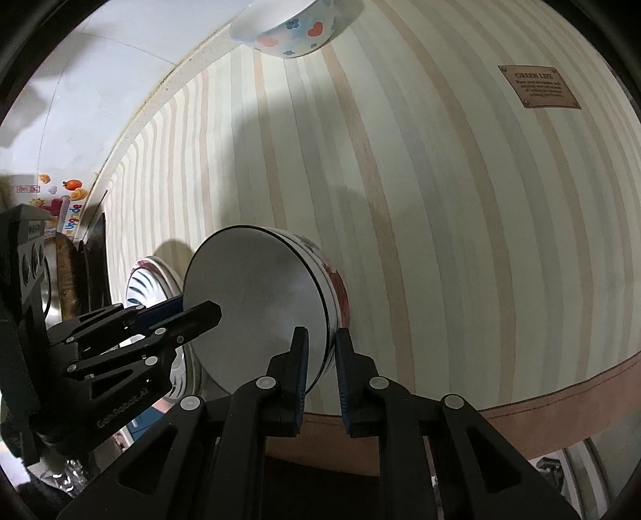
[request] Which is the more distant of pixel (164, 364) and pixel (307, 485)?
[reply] Ranking pixel (164, 364) and pixel (307, 485) by depth, the farther comes out as pixel (307, 485).
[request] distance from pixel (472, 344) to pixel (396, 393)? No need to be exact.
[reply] Going straight from pixel (472, 344) to pixel (396, 393) covers 118 mm.
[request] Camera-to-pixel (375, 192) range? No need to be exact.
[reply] Pixel (375, 192) has a depth from the camera of 172 mm.
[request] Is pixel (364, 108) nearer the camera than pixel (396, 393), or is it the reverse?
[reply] Looking at pixel (364, 108) and pixel (396, 393), the camera sits closer to pixel (396, 393).
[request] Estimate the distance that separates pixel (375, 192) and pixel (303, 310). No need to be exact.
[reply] The distance of pixel (375, 192) from pixel (303, 310) is about 99 mm.
